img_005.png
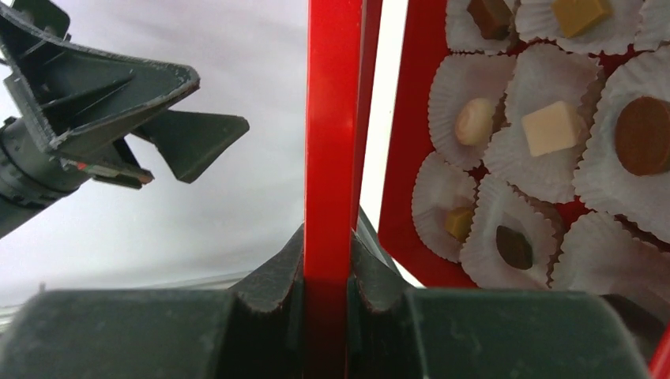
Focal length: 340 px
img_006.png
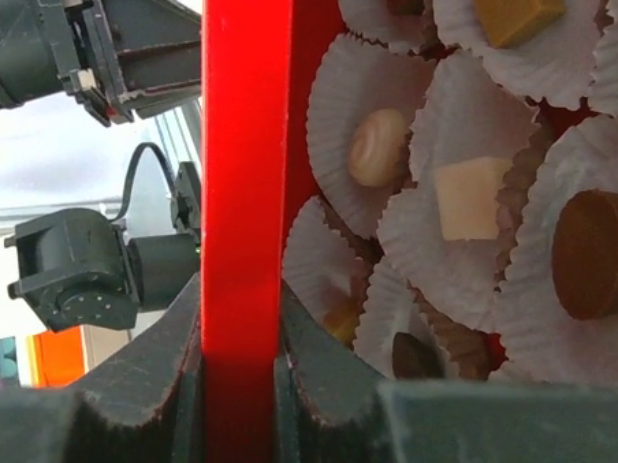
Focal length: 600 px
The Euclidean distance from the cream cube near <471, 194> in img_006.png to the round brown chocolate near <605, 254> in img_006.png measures 6.0 cm.
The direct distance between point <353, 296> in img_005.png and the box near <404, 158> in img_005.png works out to 24.8 cm.
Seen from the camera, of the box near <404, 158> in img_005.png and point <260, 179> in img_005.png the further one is point <260, 179> in img_005.png.
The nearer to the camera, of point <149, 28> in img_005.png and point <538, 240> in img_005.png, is point <538, 240> in img_005.png.
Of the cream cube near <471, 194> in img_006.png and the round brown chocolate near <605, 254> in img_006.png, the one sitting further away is the cream cube.
